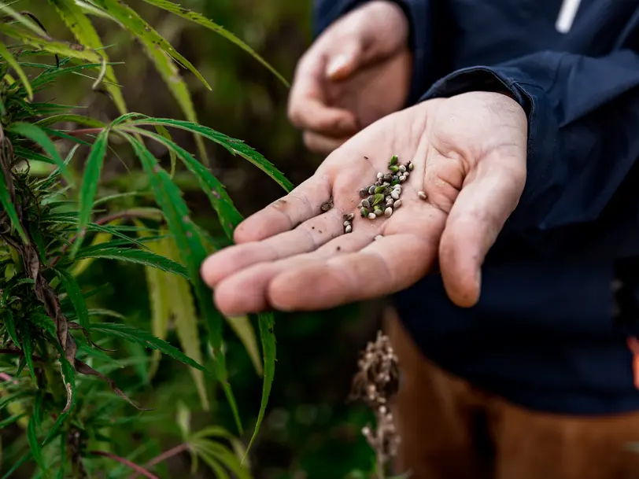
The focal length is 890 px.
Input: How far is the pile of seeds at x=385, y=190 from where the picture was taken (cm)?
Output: Approximately 48.3 centimeters.
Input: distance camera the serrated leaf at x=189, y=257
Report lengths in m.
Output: Approximately 0.368 meters.
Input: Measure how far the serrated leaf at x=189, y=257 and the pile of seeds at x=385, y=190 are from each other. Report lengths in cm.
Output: Approximately 15.0 centimeters.
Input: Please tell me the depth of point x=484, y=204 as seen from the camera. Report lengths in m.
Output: Approximately 0.413 meters.
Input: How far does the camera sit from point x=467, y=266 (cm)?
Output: Approximately 39.6 centimeters.
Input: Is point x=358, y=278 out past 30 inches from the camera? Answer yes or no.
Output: No.
